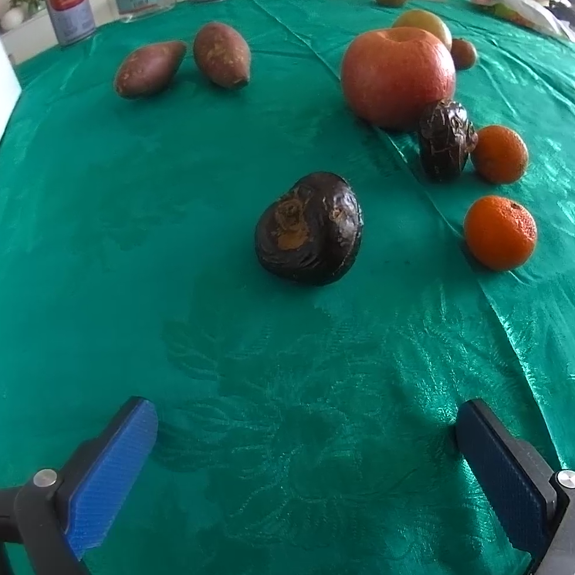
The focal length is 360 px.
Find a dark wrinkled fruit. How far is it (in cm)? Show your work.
Location: (309, 236)
Edges: (270, 272), (356, 196)
Apparent span = sqrt((356 - 270)^2 + (272 - 196)^2) = 115 px
True span ≈ 4.2 cm
Depth = focal length * true span / apparent span = 360 * 4.2 / 115 = 13.1 cm
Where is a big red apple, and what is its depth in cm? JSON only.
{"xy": [398, 77], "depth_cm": 15.5}
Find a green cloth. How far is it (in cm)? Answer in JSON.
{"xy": [309, 467], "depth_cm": 10.5}
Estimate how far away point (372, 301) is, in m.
0.135
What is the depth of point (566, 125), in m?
0.217
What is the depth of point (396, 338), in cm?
12.7
